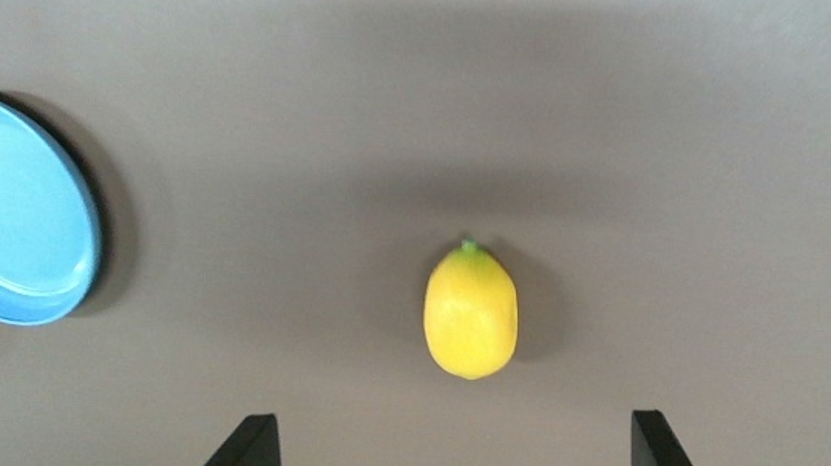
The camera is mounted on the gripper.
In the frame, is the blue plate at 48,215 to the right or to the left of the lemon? left
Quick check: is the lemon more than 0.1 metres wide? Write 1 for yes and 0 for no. 0
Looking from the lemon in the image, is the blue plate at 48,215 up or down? up
